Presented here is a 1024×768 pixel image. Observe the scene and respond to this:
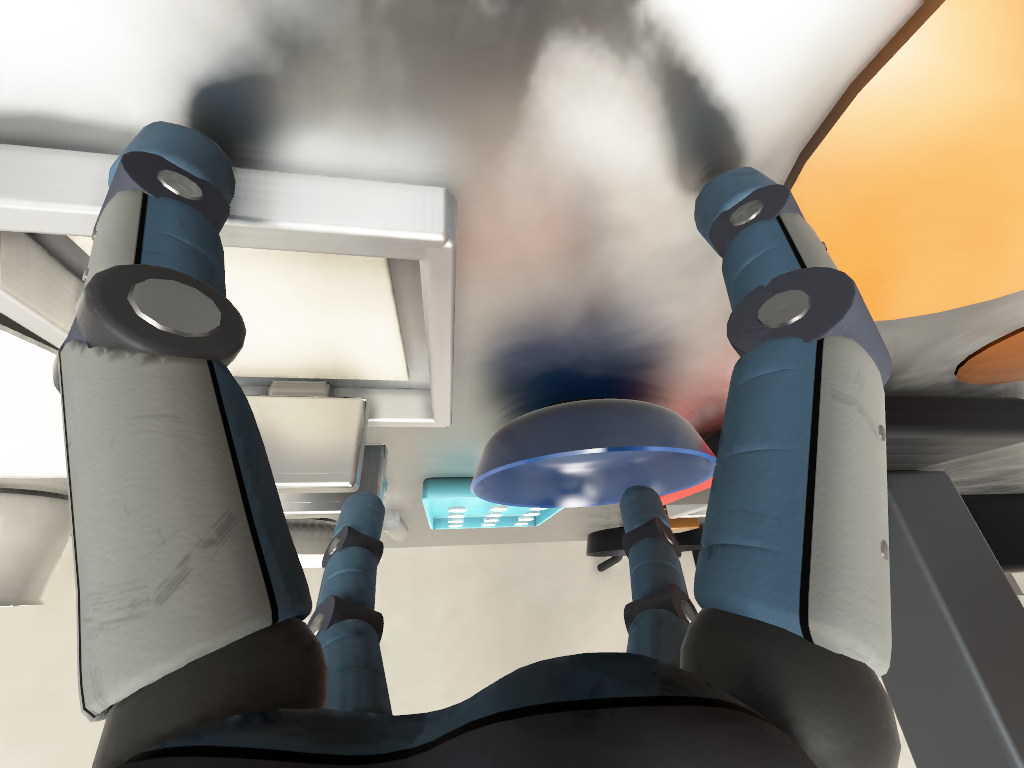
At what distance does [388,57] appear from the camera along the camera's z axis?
8.1 centimetres

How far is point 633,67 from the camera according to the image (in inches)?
3.33

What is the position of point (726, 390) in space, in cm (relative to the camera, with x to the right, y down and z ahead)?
(13.1, 0.4, 23.6)

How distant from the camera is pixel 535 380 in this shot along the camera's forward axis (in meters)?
0.21

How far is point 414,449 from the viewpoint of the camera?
1.008ft

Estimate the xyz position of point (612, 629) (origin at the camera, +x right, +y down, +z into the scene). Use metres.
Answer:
(0.286, 0.698, 1.105)

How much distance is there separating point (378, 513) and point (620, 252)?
0.14 m

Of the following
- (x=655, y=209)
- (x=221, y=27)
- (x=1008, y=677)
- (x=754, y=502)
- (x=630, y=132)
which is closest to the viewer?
(x=754, y=502)

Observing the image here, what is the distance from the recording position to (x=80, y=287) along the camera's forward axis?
0.13m

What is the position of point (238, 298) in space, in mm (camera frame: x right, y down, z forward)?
(-98, -31, 139)

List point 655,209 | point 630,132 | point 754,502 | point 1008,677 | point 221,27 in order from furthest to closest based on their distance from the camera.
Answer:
point 1008,677, point 655,209, point 630,132, point 221,27, point 754,502

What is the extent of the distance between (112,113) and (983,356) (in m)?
0.36

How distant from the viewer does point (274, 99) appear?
87mm

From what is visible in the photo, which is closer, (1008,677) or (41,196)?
(41,196)

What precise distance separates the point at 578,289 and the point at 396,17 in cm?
9.4

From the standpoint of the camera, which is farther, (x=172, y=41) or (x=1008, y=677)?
(x=1008, y=677)

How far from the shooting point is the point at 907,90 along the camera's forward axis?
0.284 feet

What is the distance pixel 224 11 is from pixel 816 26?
117mm

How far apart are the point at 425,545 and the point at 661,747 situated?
41.70 inches

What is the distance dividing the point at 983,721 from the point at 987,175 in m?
0.35

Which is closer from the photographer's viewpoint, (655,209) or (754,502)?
(754,502)

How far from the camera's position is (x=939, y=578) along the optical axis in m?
0.28

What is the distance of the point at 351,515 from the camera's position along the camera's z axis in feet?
0.51
